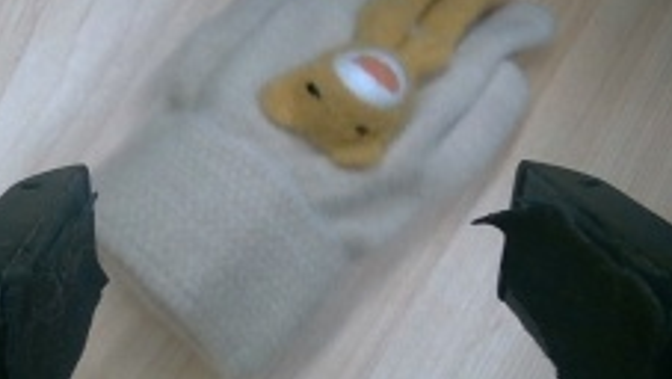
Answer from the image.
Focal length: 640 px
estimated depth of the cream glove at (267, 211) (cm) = 18.7
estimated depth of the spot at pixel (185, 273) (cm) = 17.6
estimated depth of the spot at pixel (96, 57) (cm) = 23.2
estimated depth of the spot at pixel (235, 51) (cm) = 21.1
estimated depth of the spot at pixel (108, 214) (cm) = 17.7
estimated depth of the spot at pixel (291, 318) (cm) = 19.3
